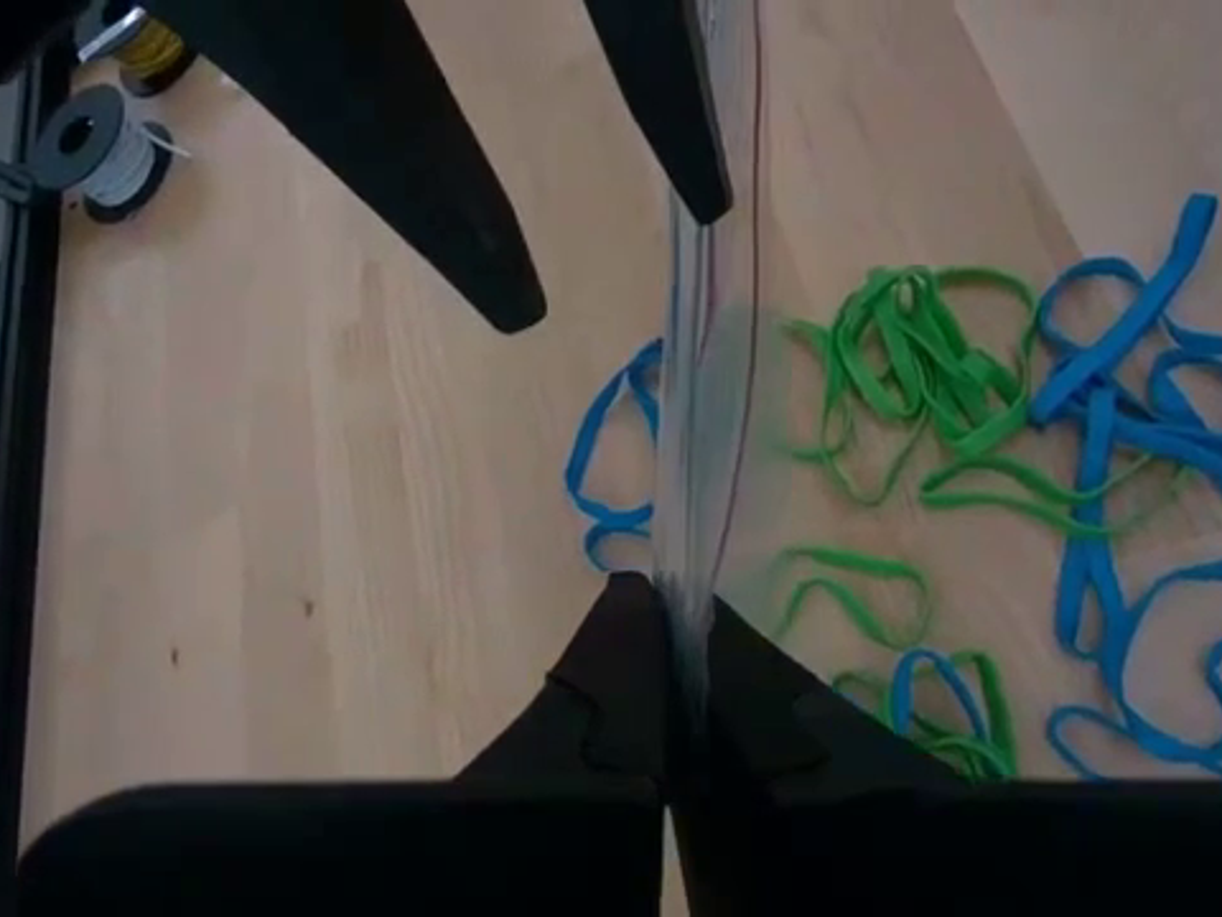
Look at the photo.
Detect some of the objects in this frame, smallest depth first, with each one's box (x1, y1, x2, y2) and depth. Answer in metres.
green shoelace: [782, 267, 1186, 537], 0.270 m
blue shoelace: [565, 339, 662, 573], 0.311 m
wire spool: [28, 84, 173, 224], 0.438 m

